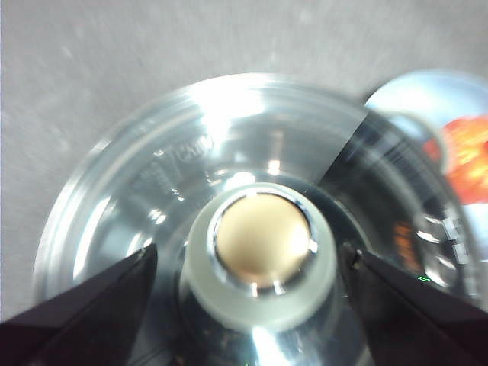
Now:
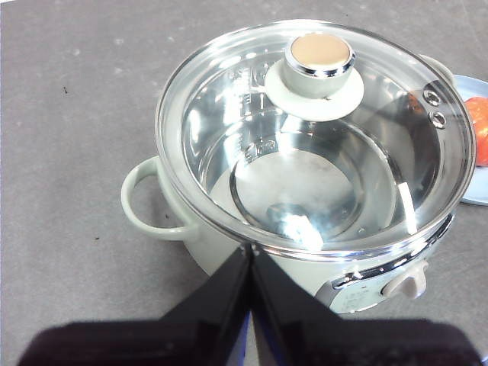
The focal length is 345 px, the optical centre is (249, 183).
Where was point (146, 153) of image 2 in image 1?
hidden
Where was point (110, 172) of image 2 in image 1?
[19, 281]
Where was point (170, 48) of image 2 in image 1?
[70, 70]
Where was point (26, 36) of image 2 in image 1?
out of view
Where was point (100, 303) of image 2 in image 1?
out of view
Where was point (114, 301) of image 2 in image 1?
out of view
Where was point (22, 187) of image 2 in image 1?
out of view
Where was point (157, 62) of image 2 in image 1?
[55, 95]
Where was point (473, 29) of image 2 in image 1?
out of view
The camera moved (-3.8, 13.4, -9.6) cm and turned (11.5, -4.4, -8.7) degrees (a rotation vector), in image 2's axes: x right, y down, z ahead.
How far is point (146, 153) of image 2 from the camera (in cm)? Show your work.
Match in image 1: hidden, so can't triangulate
Depth ≈ 42.3 cm
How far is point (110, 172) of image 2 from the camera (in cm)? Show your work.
Match in image 1: (19, 281)
Lens distortion: small
Corrected for the turn = (19, 281) rotated by (-11.5, 4.4, 8.7) degrees = (24, 318)
Shift in y = 318 − 172 = 146 px
Pixels from centre = 318 − 183 = 135 px
Depth = (focal length × move down − pixels from centre × move ahead) ÷ shift = (345 × 13.4 − 135 × (-9.6)) ÷ 146 = (4623 − (-1296)) ÷ 146 = 5919 ÷ 146 = 40.5 cm
